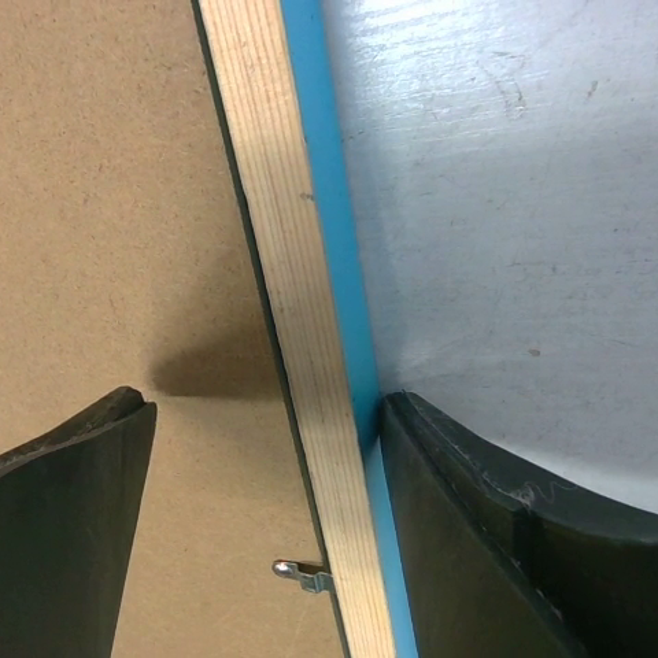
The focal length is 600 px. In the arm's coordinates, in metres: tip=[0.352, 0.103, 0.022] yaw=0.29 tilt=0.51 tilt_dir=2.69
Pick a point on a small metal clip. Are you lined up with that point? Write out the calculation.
Small metal clip: pixel (302, 572)
Where the gripper would land: (263, 401)
Error right in the picture ≈ 0.012 m
Error up in the picture ≈ -0.061 m
Picture right, in the arm's axes = (cos(yaw), sin(yaw)) = (cos(0.29), sin(0.29)) = (0.958, 0.286)
Picture up, in the arm's axes = (-sin(yaw), cos(yaw)) = (-0.286, 0.958)
Move = error right · picture right + error up · picture up = 0.012 · (0.958, 0.286) + (-0.061) · (-0.286, 0.958) = (0.029, -0.055) m
Target = tip + move = (0.352, 0.103) + (0.029, -0.055) = (0.381, 0.048) m
Length of the move = √(0.029² + (-0.055)²) = 0.062 m
Lined up (within 0.02 m)? 0.062 ≥ 0.02, so no
